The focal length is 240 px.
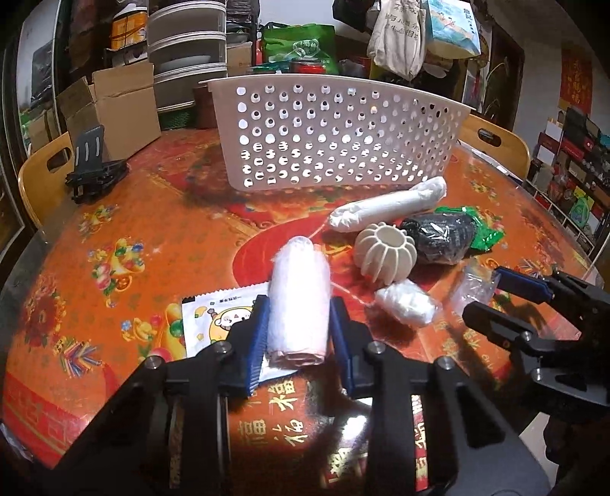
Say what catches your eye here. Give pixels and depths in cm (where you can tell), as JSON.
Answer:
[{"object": "cartoon-printed sachet", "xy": [214, 324], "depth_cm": 11.7}, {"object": "long white roll", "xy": [389, 210], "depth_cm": 16.6}, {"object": "white perforated basket", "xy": [336, 134], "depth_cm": 19.5}, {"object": "black stand", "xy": [93, 172]}, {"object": "ribbed white ball", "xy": [385, 254], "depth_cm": 13.3}]

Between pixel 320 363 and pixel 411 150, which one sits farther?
pixel 411 150

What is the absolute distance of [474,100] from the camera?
148.8cm

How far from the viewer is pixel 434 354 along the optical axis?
0.377ft

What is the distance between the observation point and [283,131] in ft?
0.612

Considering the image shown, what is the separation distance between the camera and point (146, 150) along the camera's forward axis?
0.395m

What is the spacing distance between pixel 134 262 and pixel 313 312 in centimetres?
15.7

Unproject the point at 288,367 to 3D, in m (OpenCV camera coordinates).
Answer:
(-0.005, 0.063, 0.105)

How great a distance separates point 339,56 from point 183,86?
964mm

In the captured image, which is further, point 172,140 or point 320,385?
point 172,140

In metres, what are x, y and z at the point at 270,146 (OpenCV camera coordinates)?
(-0.025, -0.084, 0.195)

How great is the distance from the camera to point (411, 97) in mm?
171

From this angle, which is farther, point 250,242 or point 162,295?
point 250,242

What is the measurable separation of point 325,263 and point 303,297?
31 millimetres

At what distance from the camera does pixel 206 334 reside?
0.112m

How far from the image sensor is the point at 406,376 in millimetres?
61

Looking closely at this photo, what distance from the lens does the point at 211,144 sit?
15.13 inches

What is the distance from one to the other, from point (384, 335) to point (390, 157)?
0.178 metres
